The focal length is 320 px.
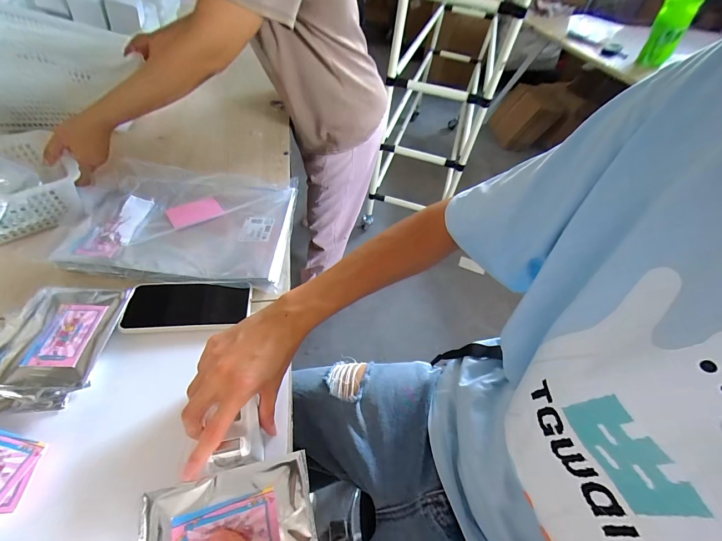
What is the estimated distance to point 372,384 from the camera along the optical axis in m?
0.484

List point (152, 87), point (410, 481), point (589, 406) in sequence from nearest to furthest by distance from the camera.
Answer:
point (589, 406), point (410, 481), point (152, 87)

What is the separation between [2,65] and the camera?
24.54 inches

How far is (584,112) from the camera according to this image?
7.346 ft

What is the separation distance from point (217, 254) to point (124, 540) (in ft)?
1.170

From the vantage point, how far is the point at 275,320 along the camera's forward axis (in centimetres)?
34.6

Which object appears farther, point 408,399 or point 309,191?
point 309,191

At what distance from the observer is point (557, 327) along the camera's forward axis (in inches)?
10.78

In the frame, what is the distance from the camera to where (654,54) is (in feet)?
5.399

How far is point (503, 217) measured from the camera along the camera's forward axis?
30.9cm

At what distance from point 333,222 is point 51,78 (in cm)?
72.6

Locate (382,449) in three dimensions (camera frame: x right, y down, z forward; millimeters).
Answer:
(29, 242, 430)

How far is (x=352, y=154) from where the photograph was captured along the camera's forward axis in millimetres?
895

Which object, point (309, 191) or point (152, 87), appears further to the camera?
point (309, 191)

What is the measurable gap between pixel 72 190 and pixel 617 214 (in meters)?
0.727

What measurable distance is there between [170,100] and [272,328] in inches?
27.84

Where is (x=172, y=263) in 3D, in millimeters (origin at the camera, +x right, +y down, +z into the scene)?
(-293, -11, 492)

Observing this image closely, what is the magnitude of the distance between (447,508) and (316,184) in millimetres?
840

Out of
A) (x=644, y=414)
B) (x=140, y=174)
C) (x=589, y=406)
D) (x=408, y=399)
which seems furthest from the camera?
(x=140, y=174)

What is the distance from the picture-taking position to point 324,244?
1.126 metres

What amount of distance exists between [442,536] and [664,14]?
238.7 cm

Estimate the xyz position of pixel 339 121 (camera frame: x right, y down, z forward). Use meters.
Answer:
(-0.057, -0.387, 0.822)

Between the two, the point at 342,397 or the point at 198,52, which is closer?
the point at 342,397
